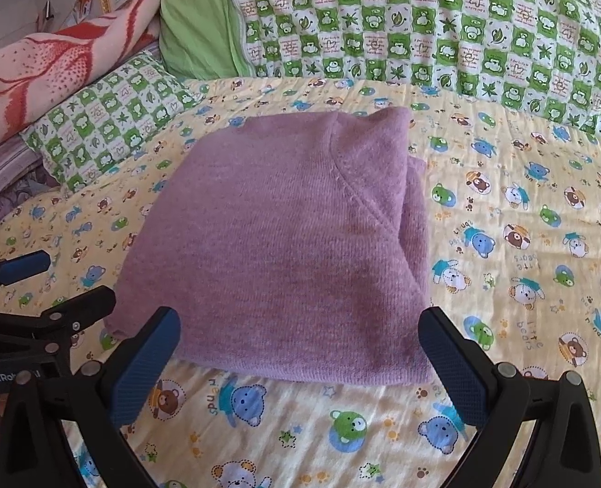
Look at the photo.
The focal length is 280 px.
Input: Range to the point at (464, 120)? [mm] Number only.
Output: 315
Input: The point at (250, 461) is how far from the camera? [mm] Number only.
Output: 132
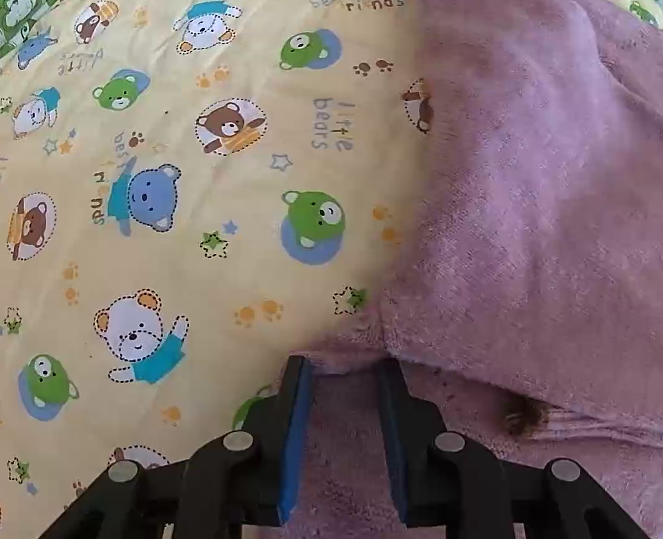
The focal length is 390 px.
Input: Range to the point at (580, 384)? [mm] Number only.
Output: 100
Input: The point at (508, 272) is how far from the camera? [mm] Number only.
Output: 109
